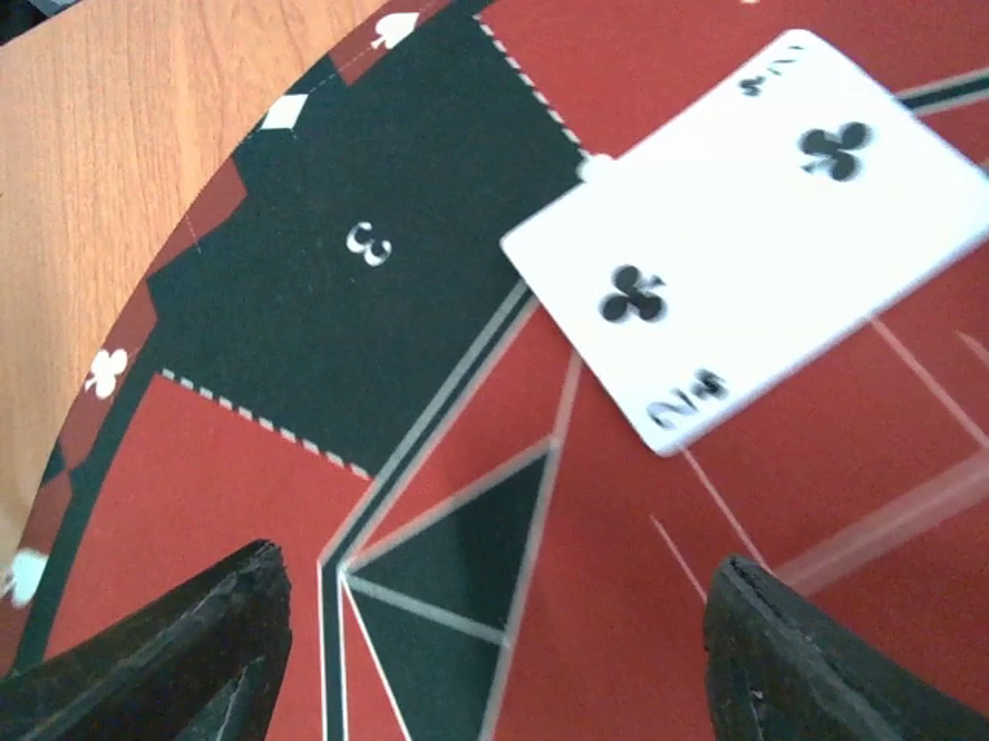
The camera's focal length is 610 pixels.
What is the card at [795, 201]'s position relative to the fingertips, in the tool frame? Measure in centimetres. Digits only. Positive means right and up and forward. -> +6.2, +4.5, +6.2
